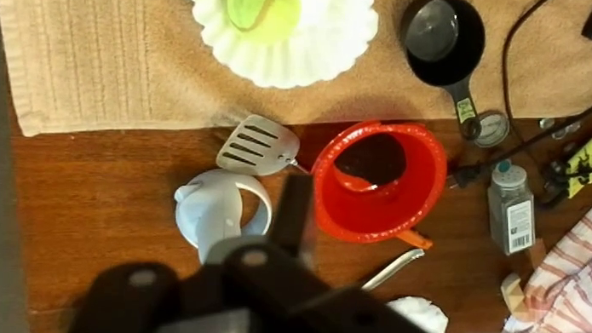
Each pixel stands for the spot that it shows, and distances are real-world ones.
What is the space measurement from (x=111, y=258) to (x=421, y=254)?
349 mm

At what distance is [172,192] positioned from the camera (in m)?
0.647

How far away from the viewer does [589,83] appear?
0.678m

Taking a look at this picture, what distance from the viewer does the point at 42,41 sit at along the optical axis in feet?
1.775

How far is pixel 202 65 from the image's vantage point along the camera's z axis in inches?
22.73

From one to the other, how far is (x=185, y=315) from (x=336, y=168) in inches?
21.75

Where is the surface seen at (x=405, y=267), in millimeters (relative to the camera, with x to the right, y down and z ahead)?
(136, 125, 771)

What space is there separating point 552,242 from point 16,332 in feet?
4.411

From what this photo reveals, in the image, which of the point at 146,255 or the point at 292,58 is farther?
the point at 146,255

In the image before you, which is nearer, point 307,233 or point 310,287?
point 310,287

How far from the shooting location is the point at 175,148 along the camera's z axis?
0.621 m

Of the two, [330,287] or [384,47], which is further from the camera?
[384,47]

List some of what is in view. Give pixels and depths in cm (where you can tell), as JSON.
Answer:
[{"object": "white fluted bowl", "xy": [331, 9], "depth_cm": 56.1}, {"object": "yellow-green tennis ball", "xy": [263, 4], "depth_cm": 50.4}, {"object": "clear shaker bottle", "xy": [513, 209]}, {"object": "red bowl", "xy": [378, 209], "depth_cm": 67.6}, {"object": "black measuring cup", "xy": [467, 43], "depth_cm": 60.2}, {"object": "slotted spatula", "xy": [256, 146], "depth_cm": 60.9}]

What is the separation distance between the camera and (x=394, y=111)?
646 mm

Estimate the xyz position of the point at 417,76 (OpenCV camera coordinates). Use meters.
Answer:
(0.117, -0.087, 0.587)

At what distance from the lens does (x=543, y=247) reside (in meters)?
0.807

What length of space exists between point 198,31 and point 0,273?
120.2 centimetres

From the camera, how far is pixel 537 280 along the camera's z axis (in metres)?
0.825
